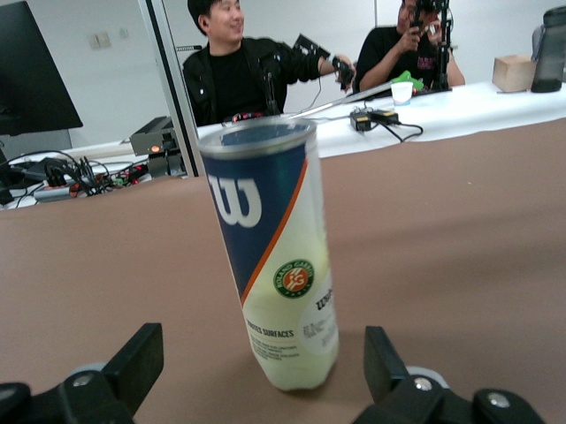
### Give the depth of the white table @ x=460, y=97 relative to the camera. (Unit: m) Digits only.
1.19

### Let me know the depth of the can. (Unit: m) Digits only.
0.23

### Determine the length of the can. (Unit: m) Digits only.
0.21

### What would you say the width of the can is? (Unit: m) Digits only.
0.07

